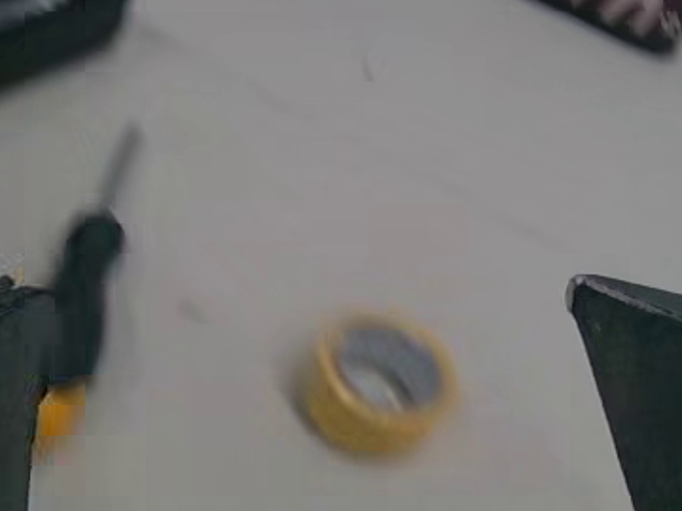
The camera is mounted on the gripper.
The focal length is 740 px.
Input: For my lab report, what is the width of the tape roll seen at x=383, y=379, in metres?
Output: 0.039
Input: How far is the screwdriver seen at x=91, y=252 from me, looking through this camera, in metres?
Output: 0.215
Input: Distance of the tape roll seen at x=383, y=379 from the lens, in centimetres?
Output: 21.2
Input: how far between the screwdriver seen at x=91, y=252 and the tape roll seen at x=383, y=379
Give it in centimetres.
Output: 9.2
